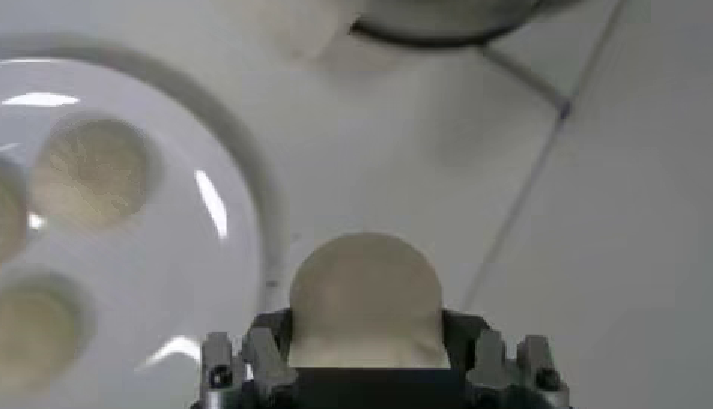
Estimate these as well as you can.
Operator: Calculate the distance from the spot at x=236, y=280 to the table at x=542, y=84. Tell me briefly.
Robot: Straight-line distance, the spot at x=236, y=280 to the table at x=542, y=84: 39.4 cm.
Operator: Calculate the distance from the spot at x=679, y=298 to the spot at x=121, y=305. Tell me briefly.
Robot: Straight-line distance, the spot at x=679, y=298 to the spot at x=121, y=305: 61.1 cm.
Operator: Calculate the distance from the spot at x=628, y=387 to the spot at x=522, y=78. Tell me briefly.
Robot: Straight-line distance, the spot at x=628, y=387 to the spot at x=522, y=78: 37.8 cm.
